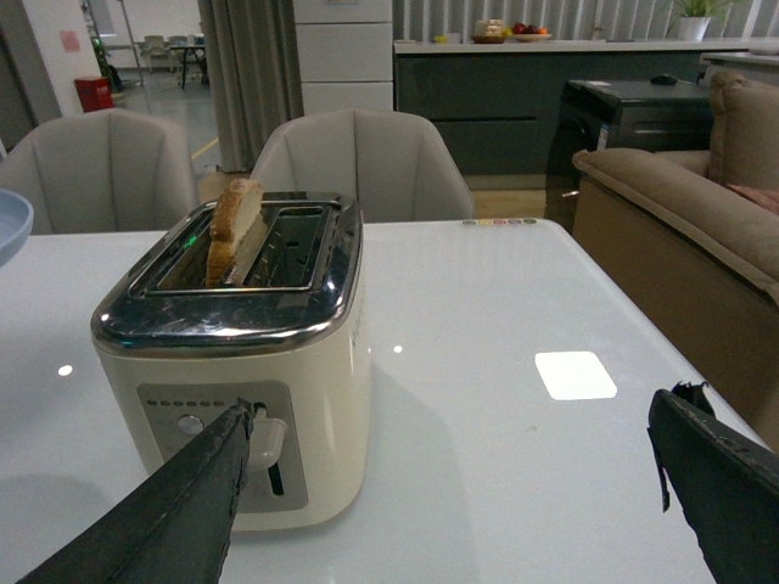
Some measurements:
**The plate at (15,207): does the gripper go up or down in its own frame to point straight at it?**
down

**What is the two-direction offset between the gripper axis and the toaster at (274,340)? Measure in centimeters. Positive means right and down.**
-7.0, 7.8

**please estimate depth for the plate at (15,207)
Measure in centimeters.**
37.5

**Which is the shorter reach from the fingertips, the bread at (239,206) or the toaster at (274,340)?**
toaster

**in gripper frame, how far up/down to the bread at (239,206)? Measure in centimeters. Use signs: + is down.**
4.4

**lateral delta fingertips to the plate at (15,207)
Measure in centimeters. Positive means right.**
-30.3

